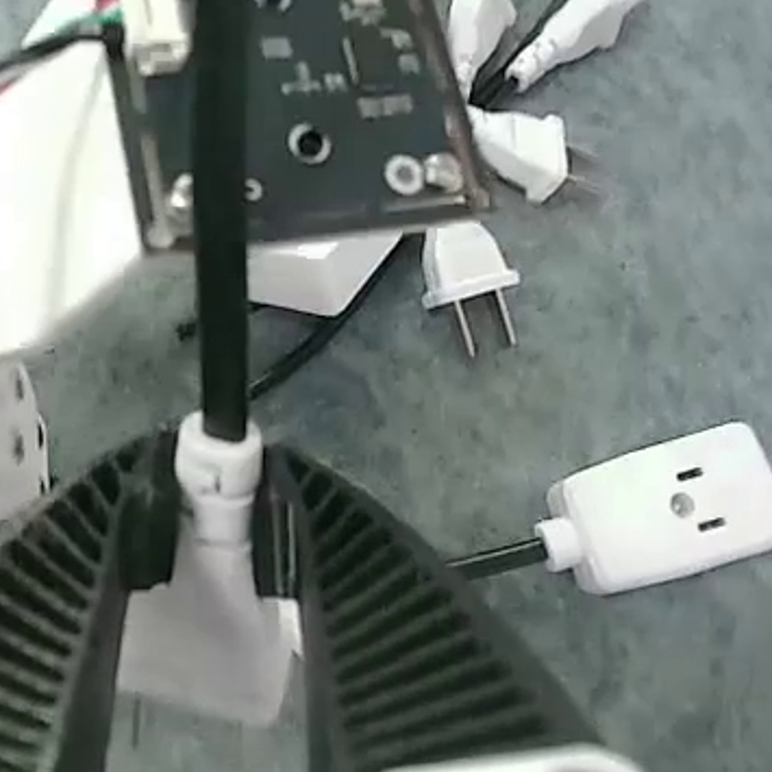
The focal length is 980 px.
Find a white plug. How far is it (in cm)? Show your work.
Position in the image: (690, 505)
Endpoints: (643, 451), (682, 578)
Size in pixels = sqrt((682 - 643)**2 + (578 - 451)**2) = 133 px
Physical size ~ 2.9 cm
Depth = focal length * physical size / size in pixels = 980 * 2.9 / 133 = 21.4 cm
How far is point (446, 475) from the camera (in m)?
0.245
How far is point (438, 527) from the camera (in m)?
0.240
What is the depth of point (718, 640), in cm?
23.7
